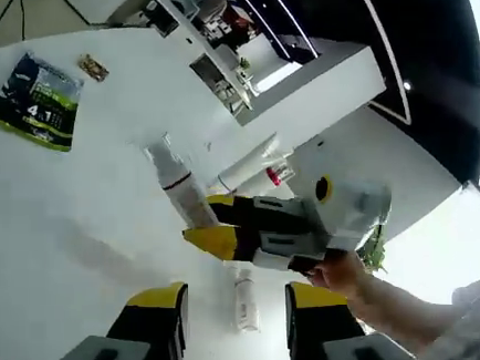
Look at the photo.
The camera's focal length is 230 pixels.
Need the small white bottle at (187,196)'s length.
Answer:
Somewhere around 86 mm.
